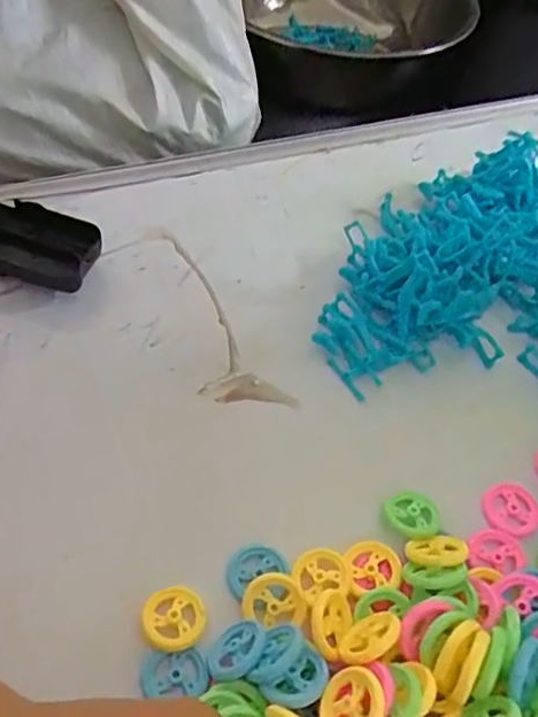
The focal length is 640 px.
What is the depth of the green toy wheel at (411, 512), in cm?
33.4
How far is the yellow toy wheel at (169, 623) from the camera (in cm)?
29.6
